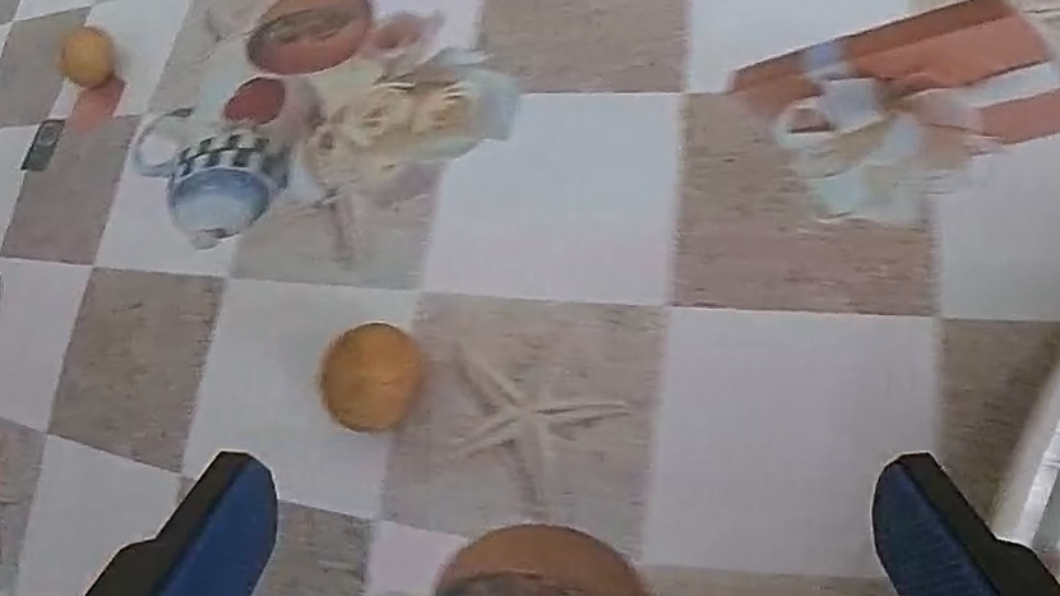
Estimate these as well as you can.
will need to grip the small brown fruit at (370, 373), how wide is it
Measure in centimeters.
2.4 centimeters
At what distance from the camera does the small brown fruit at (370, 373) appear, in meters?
0.173 meters
